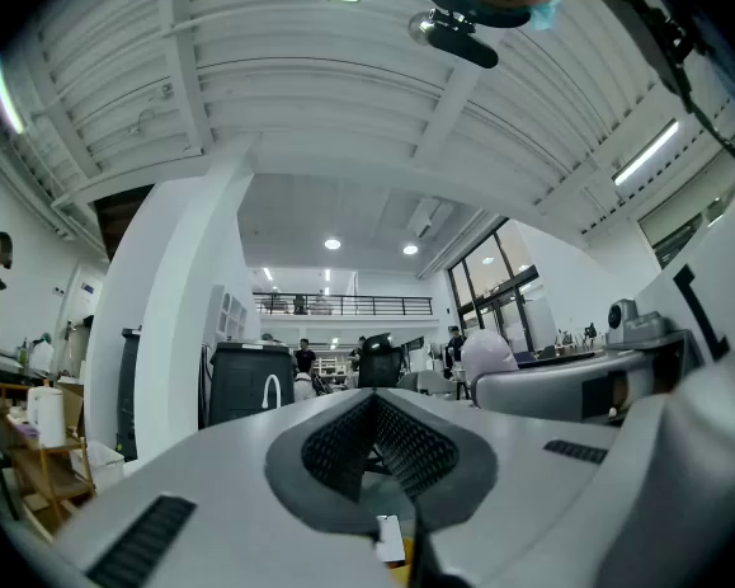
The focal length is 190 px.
The depth gap between pixel (493,352) and the farther pixel (521,227) is 3.61m.
Pixel (349,281) appears at a camera distance of 7.31m.
The segment joining pixel (493,352) and pixel (521,227) has a length of 5.35m.
The z-distance from the camera to pixel (241,343) is 1.03m.
The estimated distance from pixel (250,357) to pixel (268,183) is 5.08m.
Along the camera's viewing axis, pixel (250,357) is 1.07m out.
